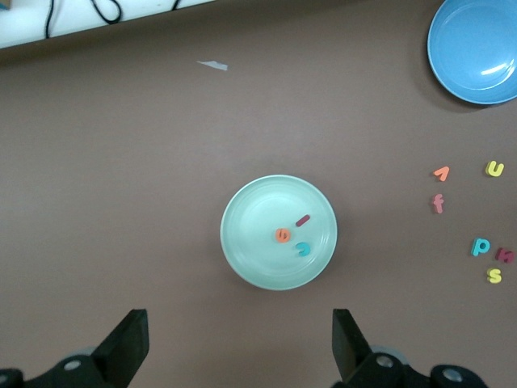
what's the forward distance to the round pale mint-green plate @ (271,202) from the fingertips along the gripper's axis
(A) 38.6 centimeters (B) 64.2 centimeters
A

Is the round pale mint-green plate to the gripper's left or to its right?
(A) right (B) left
A

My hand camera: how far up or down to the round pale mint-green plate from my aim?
2.0 centimeters up

